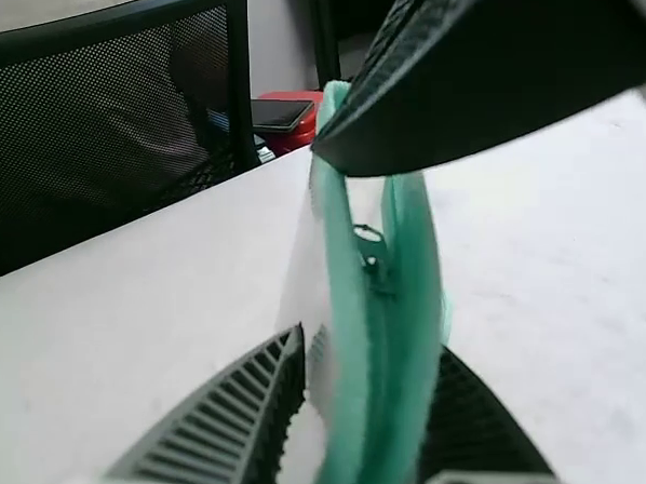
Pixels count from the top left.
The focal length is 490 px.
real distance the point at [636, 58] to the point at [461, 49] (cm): 2.0
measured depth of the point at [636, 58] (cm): 5.8
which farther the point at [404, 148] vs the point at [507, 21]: point at [404, 148]
